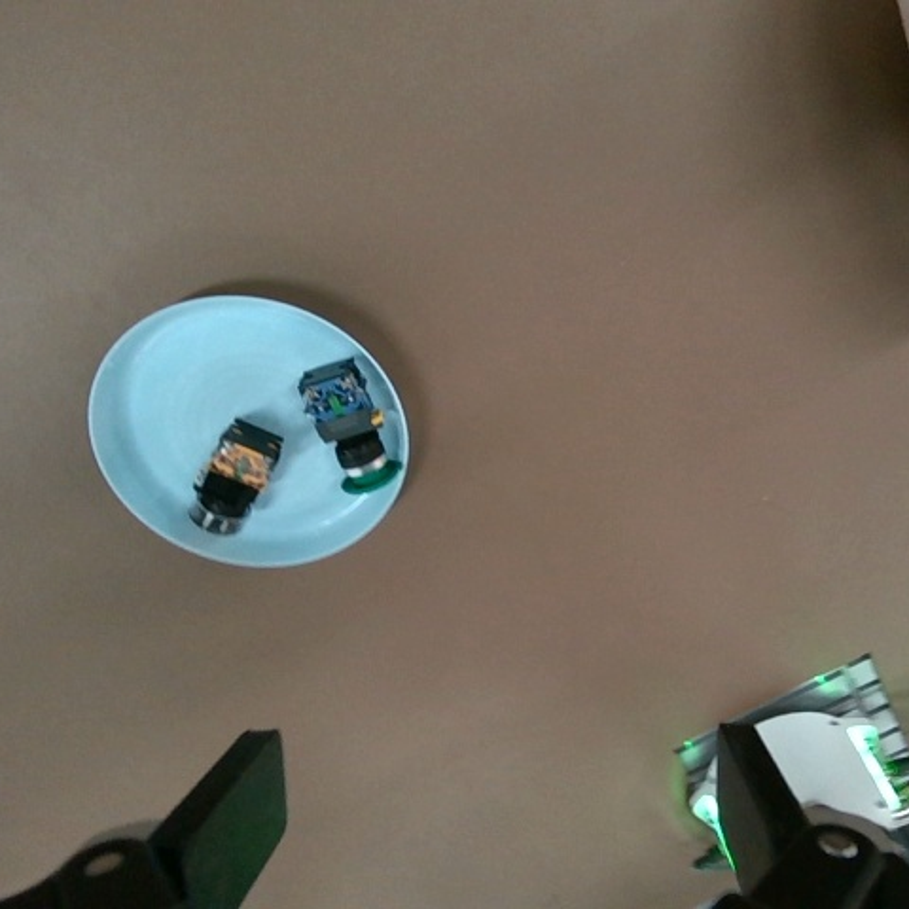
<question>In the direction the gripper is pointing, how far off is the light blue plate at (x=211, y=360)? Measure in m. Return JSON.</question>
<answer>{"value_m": 0.284}</answer>
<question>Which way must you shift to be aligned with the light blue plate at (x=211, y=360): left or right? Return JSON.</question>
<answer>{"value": "left"}</answer>
